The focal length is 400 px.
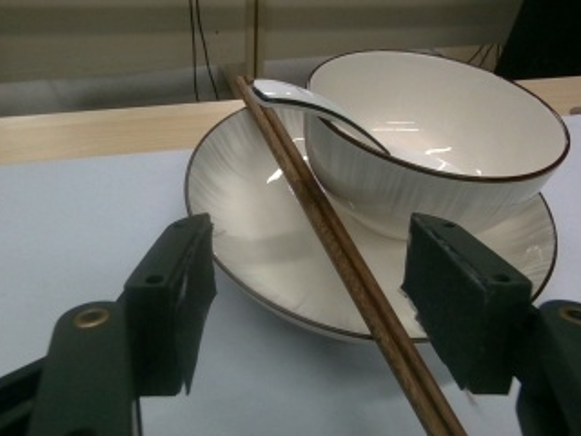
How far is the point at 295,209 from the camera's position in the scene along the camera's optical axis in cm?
21.8

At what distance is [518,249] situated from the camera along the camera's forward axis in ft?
0.626

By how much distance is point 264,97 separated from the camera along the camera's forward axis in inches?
5.53

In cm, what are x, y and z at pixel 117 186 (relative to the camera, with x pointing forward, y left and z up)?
(23.0, 10.4, 1.9)

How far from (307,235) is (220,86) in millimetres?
1228

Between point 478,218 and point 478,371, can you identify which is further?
point 478,218

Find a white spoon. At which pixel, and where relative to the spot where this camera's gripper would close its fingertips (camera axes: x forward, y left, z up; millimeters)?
(296, 97), offset (34, 2, 53)

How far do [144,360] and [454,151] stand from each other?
193 mm

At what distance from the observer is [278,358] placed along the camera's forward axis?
0.163 m

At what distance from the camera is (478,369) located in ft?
0.256

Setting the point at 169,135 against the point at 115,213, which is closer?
the point at 115,213

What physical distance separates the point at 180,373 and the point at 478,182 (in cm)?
11.9

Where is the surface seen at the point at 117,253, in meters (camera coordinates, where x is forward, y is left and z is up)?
(0.195, 0.088, -0.018)

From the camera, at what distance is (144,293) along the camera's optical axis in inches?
2.83

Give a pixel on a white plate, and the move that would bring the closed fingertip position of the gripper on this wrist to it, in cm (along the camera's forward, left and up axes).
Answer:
[249, 198], offset (10.5, 2.7, 1.8)

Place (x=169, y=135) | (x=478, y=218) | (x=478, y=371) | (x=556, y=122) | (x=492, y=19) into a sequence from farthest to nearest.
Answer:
(x=492, y=19) → (x=169, y=135) → (x=556, y=122) → (x=478, y=218) → (x=478, y=371)

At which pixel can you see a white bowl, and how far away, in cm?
(442,137), 21.9 cm

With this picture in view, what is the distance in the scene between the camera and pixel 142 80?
3.967ft

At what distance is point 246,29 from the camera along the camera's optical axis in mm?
1269

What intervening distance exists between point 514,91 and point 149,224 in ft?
0.661
